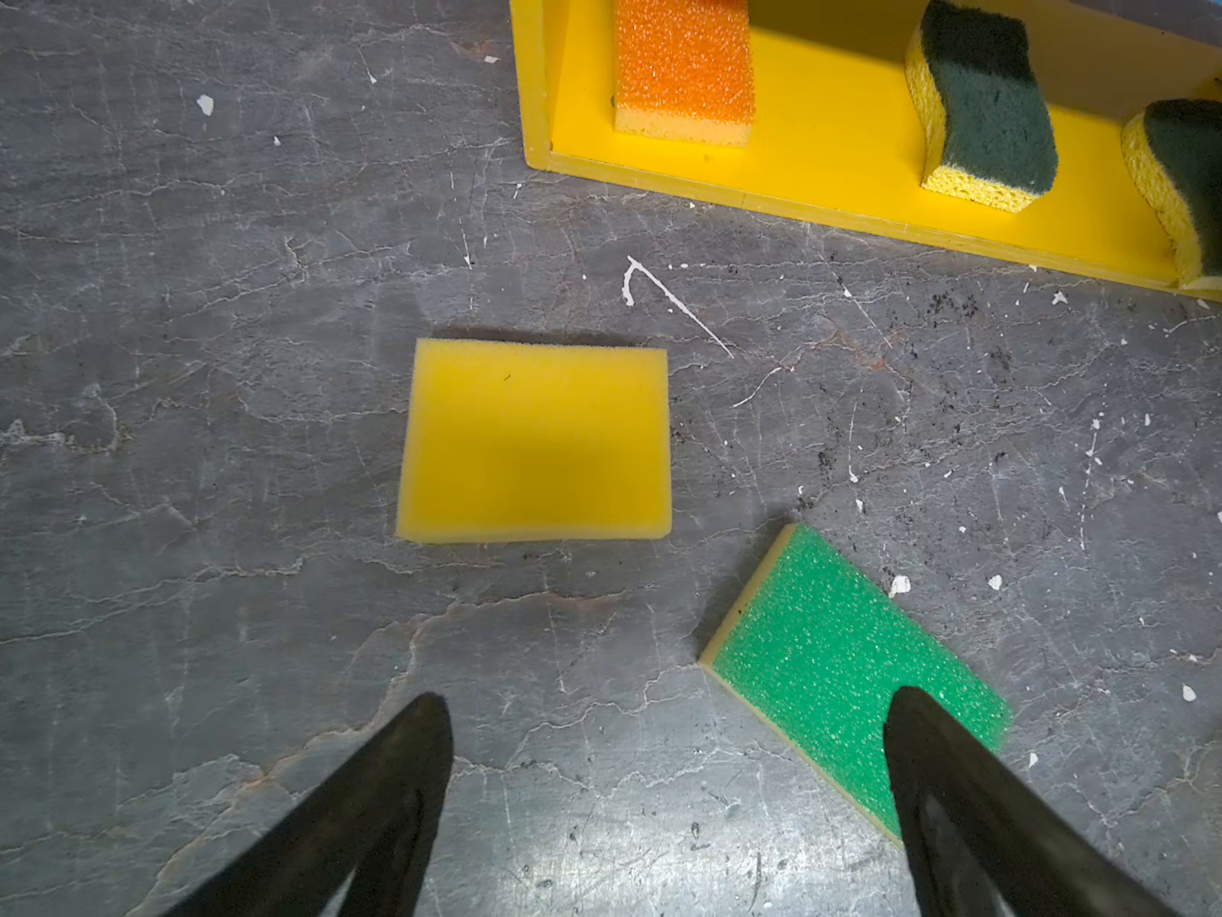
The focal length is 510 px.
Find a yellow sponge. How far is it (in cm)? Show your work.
Position in the image: (537, 453)
Opposite edges: (406, 440), (669, 449)
Span in pixels = √((669 − 406)² + (449 − 440)²) = 263 px
Real span ≈ 9.7 cm
Distance from the camera = focal length × real span / span in pixels = 510 × 9.7 / 263 = 18.8 cm
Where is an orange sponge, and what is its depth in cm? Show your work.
Position in the image: (684, 62)
Opposite edges: (616, 73), (752, 73)
Span in pixels = 752 − 616 = 136 px
Real span ≈ 6.9 cm
Distance from the camera = focal length × real span / span in pixels = 510 × 6.9 / 136 = 25.9 cm
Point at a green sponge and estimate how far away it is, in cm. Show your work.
Position in the image: (817, 647)
Opposite edges: (793, 745), (907, 619)
Span in pixels = √((907 − 793)² + (745 − 619)²) = 170 px
Real span ≈ 6.7 cm
Distance from the camera = focal length × real span / span in pixels = 510 × 6.7 / 170 = 20.1 cm
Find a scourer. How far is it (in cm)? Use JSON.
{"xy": [1184, 144], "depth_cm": 31.1}
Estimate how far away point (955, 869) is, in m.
0.079
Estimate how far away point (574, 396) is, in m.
0.202
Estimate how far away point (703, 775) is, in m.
0.204
